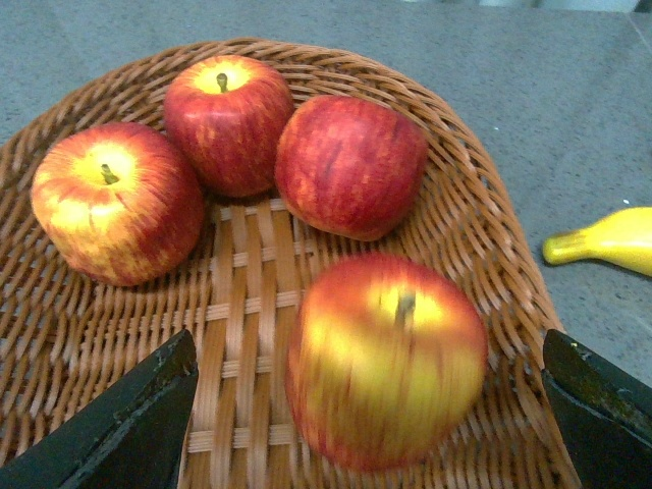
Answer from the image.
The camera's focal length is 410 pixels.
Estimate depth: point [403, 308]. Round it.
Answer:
0.12 metres.
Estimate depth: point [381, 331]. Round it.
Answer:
0.11 metres.
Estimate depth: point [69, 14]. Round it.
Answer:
0.41 metres.
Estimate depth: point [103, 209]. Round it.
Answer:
0.16 metres.
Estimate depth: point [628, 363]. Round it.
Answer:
0.20 metres.
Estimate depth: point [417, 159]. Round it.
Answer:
0.18 metres.
